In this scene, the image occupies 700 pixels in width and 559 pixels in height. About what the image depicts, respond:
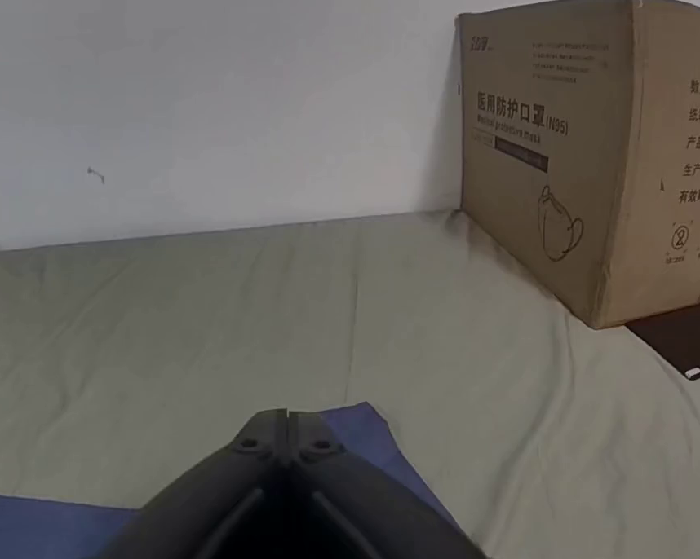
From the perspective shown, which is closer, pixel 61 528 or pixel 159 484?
pixel 61 528

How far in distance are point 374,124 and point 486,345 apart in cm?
65.4

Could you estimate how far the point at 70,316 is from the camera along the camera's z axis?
0.720 m

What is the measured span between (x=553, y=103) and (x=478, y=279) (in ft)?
1.112

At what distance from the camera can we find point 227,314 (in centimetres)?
74.1

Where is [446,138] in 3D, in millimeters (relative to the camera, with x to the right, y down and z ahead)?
(254, -355, 1140)

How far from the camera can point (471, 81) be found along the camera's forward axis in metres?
1.022

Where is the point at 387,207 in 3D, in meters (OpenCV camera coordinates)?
(0.100, -0.185, 1.192)

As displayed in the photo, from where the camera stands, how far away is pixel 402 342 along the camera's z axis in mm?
670

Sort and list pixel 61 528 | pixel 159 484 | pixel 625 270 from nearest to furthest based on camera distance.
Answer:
pixel 61 528 < pixel 159 484 < pixel 625 270

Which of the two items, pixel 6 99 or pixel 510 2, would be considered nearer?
pixel 6 99

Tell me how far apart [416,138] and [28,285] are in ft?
3.198

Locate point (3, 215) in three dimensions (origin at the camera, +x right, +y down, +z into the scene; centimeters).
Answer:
(-91.4, -14.9, 99.0)

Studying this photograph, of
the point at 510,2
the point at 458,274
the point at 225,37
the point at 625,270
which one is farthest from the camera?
the point at 510,2

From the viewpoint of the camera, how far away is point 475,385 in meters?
0.578

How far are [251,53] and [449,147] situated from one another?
551 mm

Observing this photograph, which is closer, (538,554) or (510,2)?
(538,554)

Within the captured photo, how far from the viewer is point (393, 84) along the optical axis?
105.4cm

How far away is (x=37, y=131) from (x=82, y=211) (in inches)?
9.37

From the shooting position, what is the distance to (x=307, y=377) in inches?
23.62

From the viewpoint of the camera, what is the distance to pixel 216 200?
1.096m

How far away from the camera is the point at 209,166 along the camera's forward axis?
105.7 cm

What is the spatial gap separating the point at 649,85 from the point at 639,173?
0.121m
